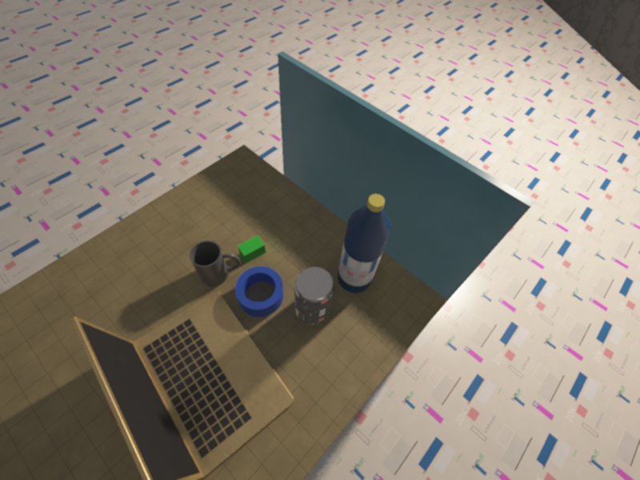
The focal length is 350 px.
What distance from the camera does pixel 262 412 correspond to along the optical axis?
28.35 inches

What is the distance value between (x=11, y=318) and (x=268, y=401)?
622mm

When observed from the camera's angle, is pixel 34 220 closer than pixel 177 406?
No

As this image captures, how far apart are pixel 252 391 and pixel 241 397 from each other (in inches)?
0.96

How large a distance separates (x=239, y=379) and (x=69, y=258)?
1.798 feet

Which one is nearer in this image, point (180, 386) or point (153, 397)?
point (153, 397)

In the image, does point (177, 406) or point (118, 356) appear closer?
point (118, 356)

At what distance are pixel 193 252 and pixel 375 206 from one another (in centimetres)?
44.2

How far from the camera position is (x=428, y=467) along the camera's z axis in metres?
1.229

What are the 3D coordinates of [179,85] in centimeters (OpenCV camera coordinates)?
(-92.0, -101.4, 232.2)

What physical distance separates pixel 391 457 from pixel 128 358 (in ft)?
3.222

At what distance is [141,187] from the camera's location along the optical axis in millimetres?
1839

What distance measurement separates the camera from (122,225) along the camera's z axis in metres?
0.962

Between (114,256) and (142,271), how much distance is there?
93 mm

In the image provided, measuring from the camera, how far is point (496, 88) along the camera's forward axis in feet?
8.160

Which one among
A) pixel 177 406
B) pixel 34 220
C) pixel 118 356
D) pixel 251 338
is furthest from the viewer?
pixel 34 220

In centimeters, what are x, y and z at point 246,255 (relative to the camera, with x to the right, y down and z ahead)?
(-18.6, 3.9, 88.9)

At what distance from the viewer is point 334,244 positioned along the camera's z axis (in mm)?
964

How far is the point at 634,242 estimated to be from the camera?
5.934 ft

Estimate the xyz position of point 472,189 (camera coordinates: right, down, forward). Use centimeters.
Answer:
(36.5, -12.2, 85.0)

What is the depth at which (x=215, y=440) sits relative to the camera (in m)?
0.688

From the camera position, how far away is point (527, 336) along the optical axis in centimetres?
150.7

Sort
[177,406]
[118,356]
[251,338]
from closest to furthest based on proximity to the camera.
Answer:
1. [118,356]
2. [177,406]
3. [251,338]
